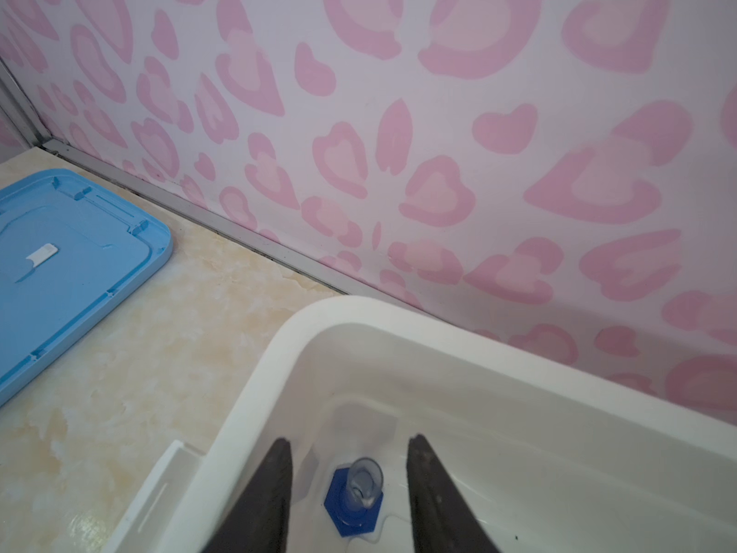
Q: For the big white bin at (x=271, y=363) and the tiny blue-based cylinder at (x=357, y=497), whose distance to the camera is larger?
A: tiny blue-based cylinder
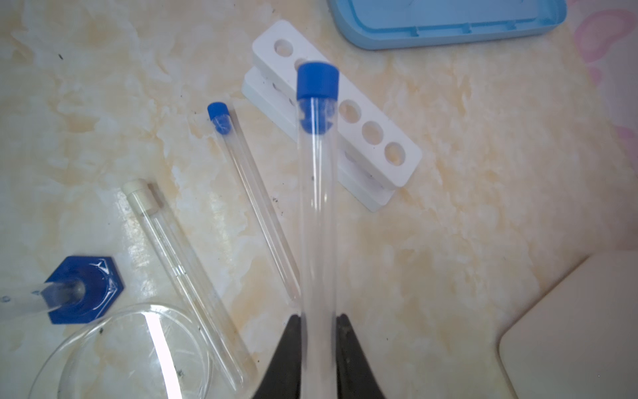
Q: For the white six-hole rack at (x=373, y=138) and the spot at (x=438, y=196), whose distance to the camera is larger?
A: spot at (x=438, y=196)
